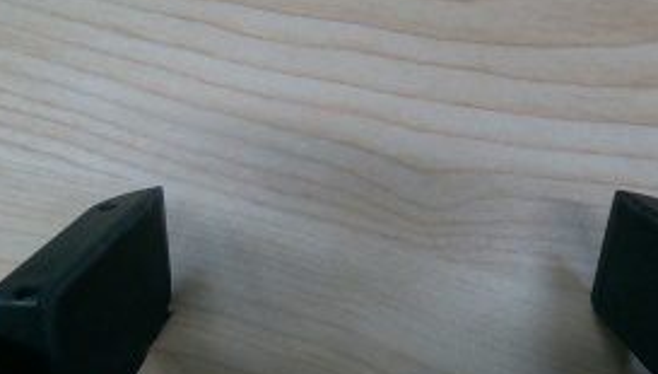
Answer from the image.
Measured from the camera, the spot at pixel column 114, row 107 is 0.12 m away.
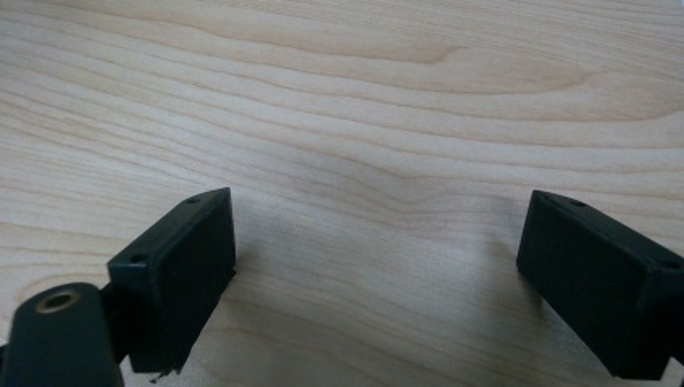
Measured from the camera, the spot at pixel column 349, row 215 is 0.11 m away.
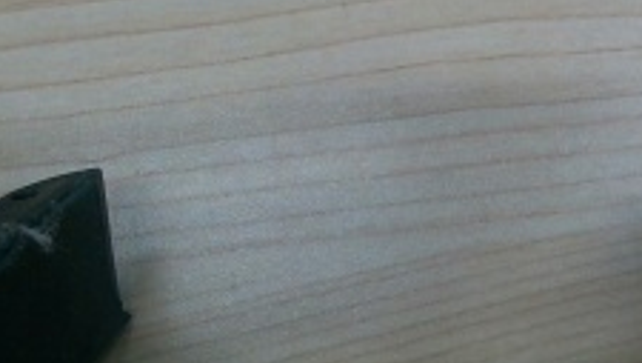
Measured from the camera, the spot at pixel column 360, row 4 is 0.12 m away.
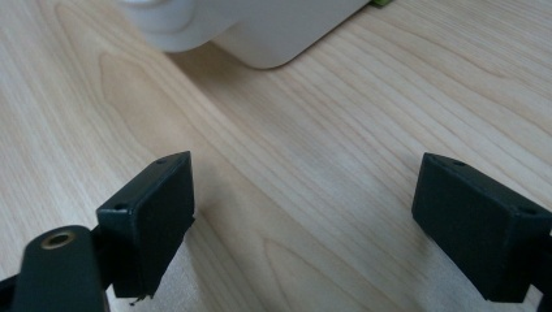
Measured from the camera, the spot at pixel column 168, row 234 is 0.07 m away.
